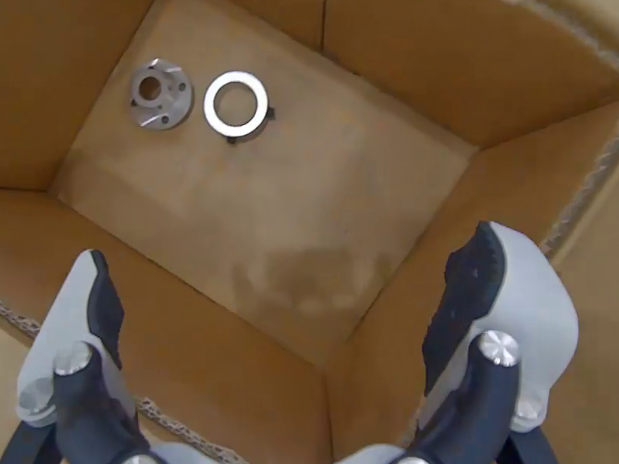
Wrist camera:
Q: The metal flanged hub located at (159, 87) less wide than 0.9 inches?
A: no
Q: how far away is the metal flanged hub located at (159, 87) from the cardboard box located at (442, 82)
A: 8.5 inches
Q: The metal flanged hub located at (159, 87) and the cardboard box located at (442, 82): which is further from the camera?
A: the metal flanged hub
